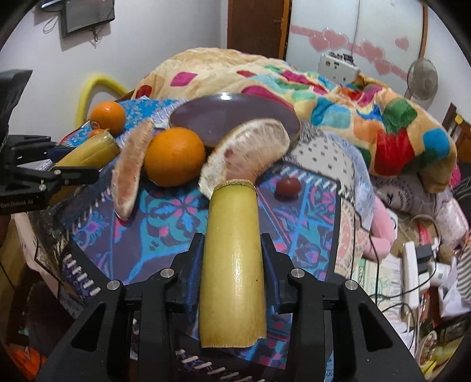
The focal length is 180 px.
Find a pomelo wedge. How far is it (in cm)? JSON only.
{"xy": [252, 146], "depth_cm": 16.5}
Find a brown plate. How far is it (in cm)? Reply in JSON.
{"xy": [211, 115], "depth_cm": 27.1}
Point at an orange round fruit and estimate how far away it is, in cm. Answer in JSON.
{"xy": [175, 155], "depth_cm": 14.9}
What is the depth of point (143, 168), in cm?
15.9
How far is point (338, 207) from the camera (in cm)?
16.4
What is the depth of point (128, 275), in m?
0.115
